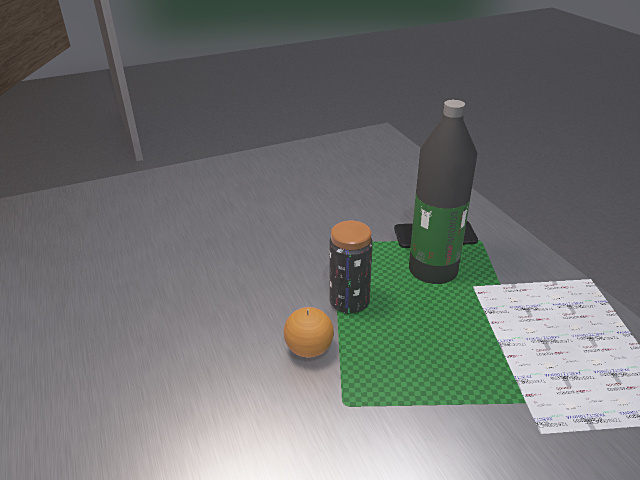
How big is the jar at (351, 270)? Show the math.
Actual span ≈ 15.0 cm
Edges: (351, 221), (351, 312)
Span in the image = 312 - 221 = 91 px
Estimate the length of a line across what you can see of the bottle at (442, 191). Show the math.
Actual span ≈ 8.4 cm
Edges: (416, 188), (470, 195)
Span in the image = √((470 - 416)² + (195 - 188)²) = 54 px
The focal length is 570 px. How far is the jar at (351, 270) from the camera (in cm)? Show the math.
Depth = focal length · actual span / span in the image = 570 · 15.0 / 91 = 94.0 cm
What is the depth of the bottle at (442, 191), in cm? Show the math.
Depth = focal length · actual span / span in the image = 570 · 8.4 / 54 = 88.7 cm
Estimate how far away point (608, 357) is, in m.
0.84
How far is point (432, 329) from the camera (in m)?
0.89
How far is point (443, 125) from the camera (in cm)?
84.8
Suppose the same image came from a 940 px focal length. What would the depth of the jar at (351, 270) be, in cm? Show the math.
Depth = focal length · actual span / span in the image = 940 · 15.0 / 91 = 154.9 cm
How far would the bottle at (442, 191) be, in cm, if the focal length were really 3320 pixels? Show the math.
Depth = focal length · actual span / span in the image = 3320 · 8.4 / 54 = 516.4 cm
